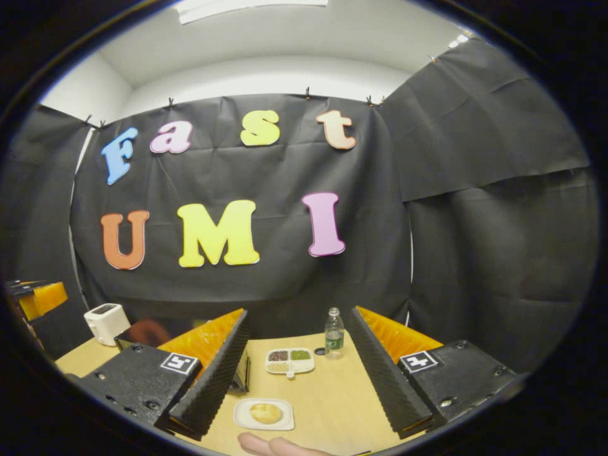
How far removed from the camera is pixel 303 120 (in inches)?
37.33

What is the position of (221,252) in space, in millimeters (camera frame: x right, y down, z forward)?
(-341, 114, 783)

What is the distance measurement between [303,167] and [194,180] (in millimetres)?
501

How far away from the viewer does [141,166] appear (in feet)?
2.365

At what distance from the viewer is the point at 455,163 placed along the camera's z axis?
569 mm

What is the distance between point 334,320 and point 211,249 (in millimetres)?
571

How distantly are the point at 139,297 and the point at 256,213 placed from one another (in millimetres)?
725

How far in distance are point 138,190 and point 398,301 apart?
4.597 feet

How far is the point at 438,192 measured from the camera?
68.5 centimetres

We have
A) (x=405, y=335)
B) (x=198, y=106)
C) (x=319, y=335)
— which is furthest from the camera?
(x=198, y=106)

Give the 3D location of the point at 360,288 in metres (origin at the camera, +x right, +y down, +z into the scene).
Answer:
(0.257, 0.306, 0.849)

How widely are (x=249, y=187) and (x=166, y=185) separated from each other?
401 millimetres

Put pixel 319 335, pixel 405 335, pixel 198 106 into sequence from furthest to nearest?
pixel 198 106
pixel 319 335
pixel 405 335

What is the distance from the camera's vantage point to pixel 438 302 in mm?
666

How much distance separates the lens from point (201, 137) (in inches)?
32.35

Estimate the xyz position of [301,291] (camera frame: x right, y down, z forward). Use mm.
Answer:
(-10, 299, 811)

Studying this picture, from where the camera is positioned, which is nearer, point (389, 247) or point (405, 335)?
point (405, 335)

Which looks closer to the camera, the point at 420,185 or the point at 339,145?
the point at 420,185

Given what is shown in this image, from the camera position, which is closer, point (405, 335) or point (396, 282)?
point (405, 335)

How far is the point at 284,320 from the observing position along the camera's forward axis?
777 mm

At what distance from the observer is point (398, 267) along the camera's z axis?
869 mm

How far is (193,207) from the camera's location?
0.780m

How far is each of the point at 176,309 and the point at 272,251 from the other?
528 mm
